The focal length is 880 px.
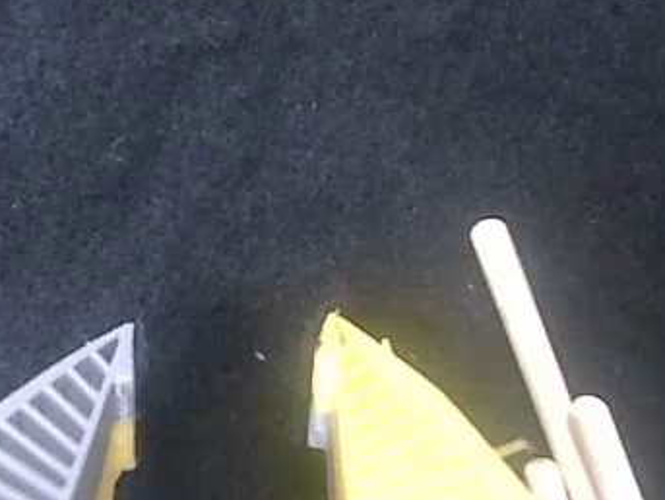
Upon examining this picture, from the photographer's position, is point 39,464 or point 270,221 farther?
point 270,221

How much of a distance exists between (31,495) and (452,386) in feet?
0.25

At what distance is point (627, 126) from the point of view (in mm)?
152

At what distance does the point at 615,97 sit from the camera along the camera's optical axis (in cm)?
15.2

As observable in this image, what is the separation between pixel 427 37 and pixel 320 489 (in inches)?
2.94

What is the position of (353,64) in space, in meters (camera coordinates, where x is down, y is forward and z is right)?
(-0.030, 0.143, 0.003)

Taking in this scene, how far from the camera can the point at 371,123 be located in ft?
0.47

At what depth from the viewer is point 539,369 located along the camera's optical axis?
14.9 cm

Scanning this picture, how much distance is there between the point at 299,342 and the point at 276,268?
12mm

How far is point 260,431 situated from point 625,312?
0.06 metres

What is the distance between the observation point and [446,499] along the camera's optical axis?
96 millimetres

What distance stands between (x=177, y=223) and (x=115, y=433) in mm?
38

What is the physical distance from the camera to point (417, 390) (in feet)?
0.38

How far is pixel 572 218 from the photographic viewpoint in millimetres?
150

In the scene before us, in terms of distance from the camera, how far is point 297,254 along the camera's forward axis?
141mm

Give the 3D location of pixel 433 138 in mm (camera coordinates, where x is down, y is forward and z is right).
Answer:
(-18, 146, 16)

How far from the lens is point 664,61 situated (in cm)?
15.4

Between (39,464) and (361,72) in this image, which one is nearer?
(39,464)

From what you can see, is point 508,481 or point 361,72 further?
point 361,72

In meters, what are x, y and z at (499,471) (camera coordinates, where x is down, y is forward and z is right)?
(0.024, 0.101, 0.018)
